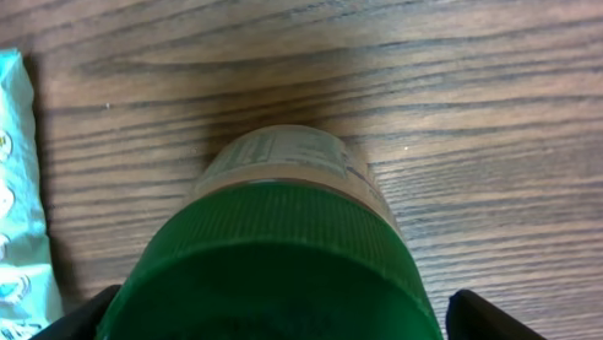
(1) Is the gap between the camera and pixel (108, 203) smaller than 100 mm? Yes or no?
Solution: no
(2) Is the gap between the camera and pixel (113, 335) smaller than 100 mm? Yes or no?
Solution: yes
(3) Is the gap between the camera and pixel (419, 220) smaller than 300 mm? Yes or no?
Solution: yes
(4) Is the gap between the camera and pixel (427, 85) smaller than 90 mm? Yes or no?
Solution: no
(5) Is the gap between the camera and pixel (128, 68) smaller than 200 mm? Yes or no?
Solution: yes
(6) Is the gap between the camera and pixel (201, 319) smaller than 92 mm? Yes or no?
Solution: yes
